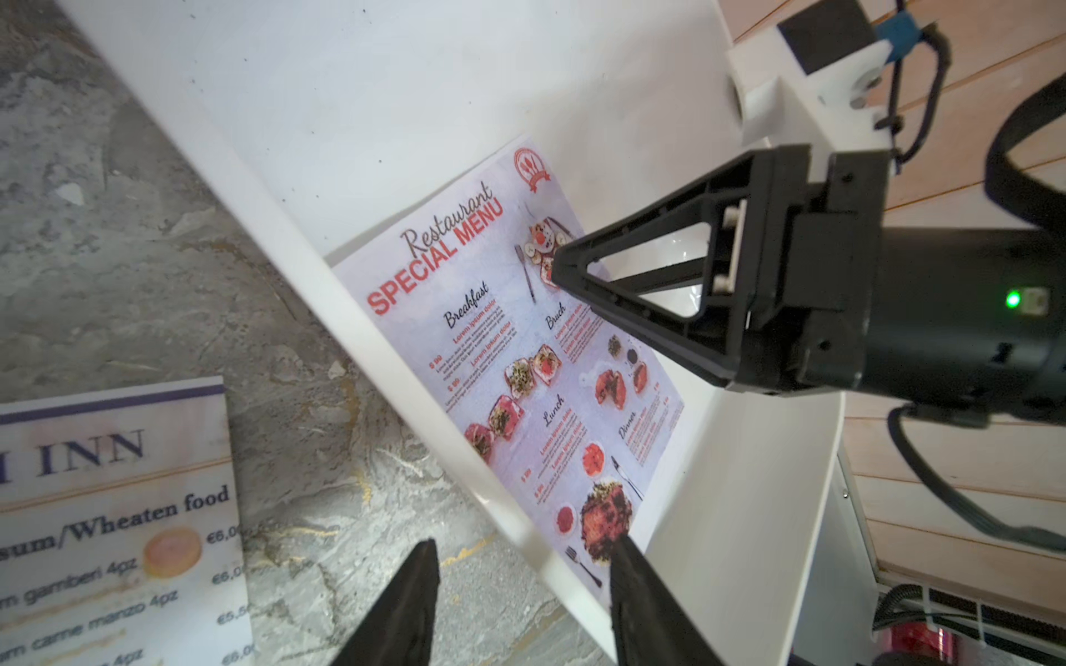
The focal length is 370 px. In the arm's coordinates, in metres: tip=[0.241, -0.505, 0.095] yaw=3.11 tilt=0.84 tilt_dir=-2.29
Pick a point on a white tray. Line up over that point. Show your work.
White tray: pixel (327, 107)
Spot straight below the gripper: (418, 492)
Offset right in the image ≈ -0.044 m
Offset up in the image ≈ 0.140 m
Image right, in the arm's axes = (cos(yaw), sin(yaw)) = (cos(3.11), sin(3.11)) = (-1.000, 0.032)
Image up, in the arm's axes = (-sin(yaw), cos(yaw)) = (-0.032, -1.000)
Move = offset right × image right + offset up × image up = -0.044 × (-1.000, 0.032) + 0.140 × (-0.032, -1.000) = (0.040, -0.141) m
Goal = tip + move = (0.241, -0.505) + (0.040, -0.141) = (0.281, -0.646) m
Distance to move = √(0.040² + (-0.141)²) = 0.147 m
Lined up before moving (within 0.02 m)? 0.147 ≥ 0.02, so no
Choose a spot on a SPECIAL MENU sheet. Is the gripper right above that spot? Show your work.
SPECIAL MENU sheet: pixel (560, 398)
Spot straight below the gripper: (418, 492)
Offset right in the image ≈ 0.075 m
Offset up in the image ≈ 0.036 m
Image right, in the arm's axes = (cos(yaw), sin(yaw)) = (cos(3.11), sin(3.11)) = (-1.000, 0.032)
Image up, in the arm's axes = (-sin(yaw), cos(yaw)) = (-0.032, -1.000)
Move = offset right × image right + offset up × image up = 0.075 × (-1.000, 0.032) + 0.036 × (-0.032, -1.000) = (-0.076, -0.034) m
Goal = tip + move = (0.241, -0.505) + (-0.076, -0.034) = (0.165, -0.539) m
Distance to move = √((-0.076)² + (-0.034)²) = 0.083 m
Lined up (within 0.02 m)? 0.083 ≥ 0.02, so no
